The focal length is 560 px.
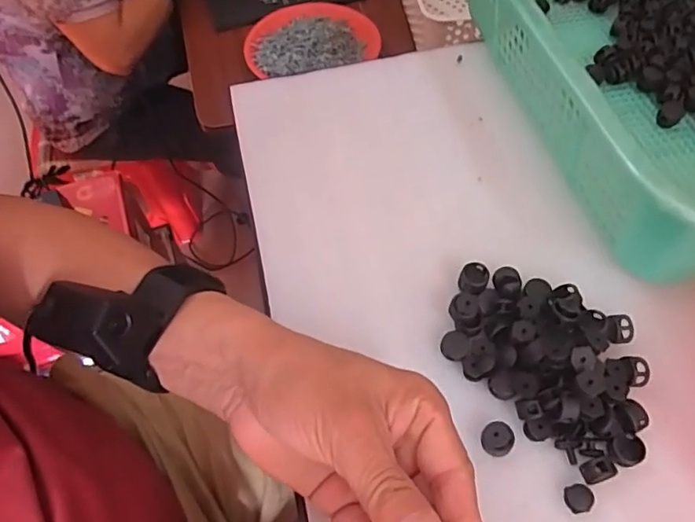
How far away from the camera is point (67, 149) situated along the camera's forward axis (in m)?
1.03

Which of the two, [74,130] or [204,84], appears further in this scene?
[74,130]

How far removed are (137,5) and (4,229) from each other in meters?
0.63

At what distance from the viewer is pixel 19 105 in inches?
38.52

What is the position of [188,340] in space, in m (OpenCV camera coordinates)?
(-0.081, 0.040, 0.282)

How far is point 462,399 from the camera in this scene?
0.32 metres

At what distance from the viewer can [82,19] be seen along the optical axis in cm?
78.6

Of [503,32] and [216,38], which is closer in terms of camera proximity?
[503,32]

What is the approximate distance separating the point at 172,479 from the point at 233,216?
0.95 metres

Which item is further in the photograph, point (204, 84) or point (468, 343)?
point (204, 84)

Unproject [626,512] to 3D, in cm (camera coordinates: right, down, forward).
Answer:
(14.5, 13.0, 28.7)

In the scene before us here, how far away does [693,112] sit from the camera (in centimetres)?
42.9

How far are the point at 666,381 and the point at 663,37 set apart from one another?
30.7 cm

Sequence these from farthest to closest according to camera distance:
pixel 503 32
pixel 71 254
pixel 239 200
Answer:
pixel 239 200 → pixel 503 32 → pixel 71 254

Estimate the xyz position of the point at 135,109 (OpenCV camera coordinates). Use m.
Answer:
(-0.387, -0.277, 1.015)

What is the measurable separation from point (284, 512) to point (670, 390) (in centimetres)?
32.4

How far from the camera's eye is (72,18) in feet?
2.57

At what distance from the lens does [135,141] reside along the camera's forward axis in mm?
1054

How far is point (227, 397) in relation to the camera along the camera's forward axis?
27.4 centimetres

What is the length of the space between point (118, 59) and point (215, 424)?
62.1 centimetres

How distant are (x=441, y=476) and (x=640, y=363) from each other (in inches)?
6.04

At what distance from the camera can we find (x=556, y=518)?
0.949ft

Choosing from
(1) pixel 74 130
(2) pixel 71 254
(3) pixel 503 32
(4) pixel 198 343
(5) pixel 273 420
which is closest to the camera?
(5) pixel 273 420
